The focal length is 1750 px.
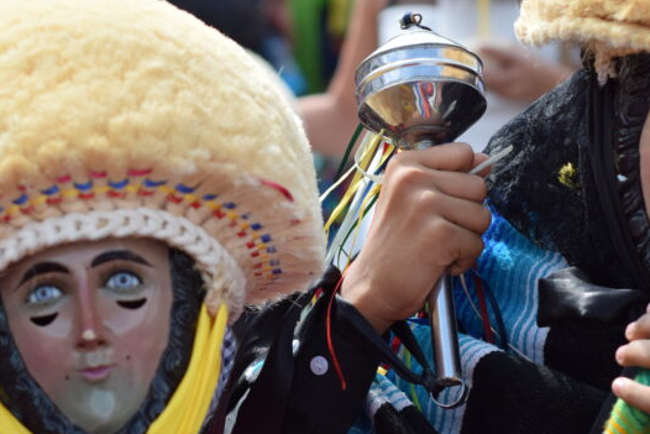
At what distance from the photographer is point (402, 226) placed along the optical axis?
2.63m

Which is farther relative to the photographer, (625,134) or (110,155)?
(625,134)

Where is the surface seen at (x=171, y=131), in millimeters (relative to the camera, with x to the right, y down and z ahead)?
(-193, -107, 2188)

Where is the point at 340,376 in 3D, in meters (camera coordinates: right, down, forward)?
(0.02, 0.24, 2.67)

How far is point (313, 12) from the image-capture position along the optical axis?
765 cm

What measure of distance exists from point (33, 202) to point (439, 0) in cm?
274

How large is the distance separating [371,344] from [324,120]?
7.69 ft

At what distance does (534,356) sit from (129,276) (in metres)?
0.74

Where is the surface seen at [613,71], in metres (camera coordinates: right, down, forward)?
(0.44, -0.22, 2.68)

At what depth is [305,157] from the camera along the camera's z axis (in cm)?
242

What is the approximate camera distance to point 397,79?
2.56 m

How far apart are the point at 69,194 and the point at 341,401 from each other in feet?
2.22

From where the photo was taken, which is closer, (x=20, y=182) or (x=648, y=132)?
(x=20, y=182)

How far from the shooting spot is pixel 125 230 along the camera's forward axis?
2.24 meters

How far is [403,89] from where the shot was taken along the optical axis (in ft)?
8.45

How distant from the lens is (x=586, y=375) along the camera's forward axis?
2681mm

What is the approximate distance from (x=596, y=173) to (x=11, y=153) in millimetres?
967

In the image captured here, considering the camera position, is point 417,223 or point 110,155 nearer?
point 110,155

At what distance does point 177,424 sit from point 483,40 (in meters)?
2.19

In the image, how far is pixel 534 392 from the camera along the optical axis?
2.65 m

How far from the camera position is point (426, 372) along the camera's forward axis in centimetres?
269
